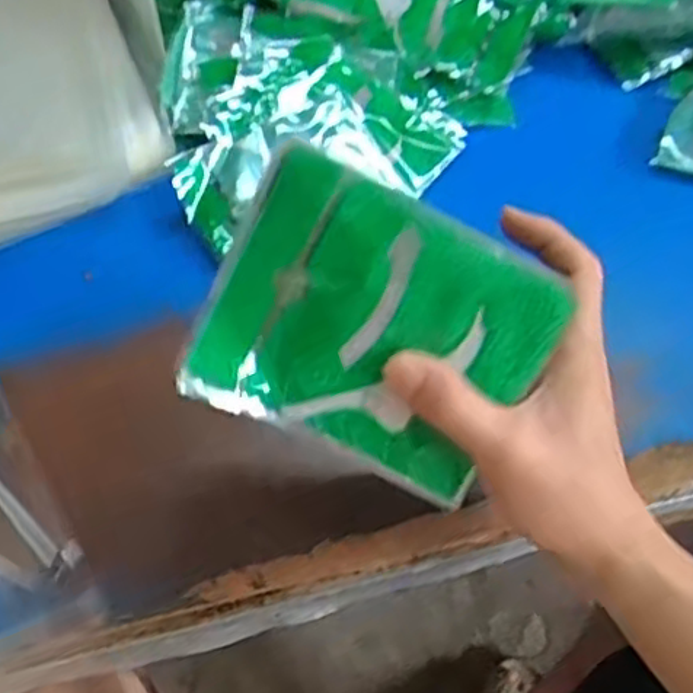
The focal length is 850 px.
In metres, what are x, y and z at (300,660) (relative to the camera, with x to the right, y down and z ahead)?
(-0.064, 0.434, 1.147)

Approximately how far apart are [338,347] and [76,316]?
0.26m

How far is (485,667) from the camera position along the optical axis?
116.6cm

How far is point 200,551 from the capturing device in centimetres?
43.4

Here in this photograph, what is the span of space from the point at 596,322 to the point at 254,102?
0.32 meters

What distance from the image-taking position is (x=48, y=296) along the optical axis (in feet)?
1.83

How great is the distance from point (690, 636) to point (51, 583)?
30.2 cm

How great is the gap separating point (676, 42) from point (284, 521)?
486 mm

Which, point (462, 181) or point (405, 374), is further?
point (462, 181)

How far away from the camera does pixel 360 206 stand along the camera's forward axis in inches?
13.46

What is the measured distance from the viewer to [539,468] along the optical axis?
0.35 meters

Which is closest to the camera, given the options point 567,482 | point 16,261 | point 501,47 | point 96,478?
point 567,482

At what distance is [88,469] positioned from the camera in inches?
17.23

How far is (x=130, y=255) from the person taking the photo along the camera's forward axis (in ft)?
1.85

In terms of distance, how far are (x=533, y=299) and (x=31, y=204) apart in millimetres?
363

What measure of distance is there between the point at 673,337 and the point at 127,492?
1.516ft

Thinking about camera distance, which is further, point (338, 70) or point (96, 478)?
point (338, 70)

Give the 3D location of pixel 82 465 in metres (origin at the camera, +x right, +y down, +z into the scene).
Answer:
(-0.138, 0.062, 0.439)

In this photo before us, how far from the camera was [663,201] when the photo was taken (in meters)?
0.65

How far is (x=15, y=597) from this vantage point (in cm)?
41.2

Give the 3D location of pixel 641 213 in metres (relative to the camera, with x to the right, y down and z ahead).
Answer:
(0.222, -0.099, 0.657)

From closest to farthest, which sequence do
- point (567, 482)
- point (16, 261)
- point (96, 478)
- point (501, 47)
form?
1. point (567, 482)
2. point (96, 478)
3. point (16, 261)
4. point (501, 47)
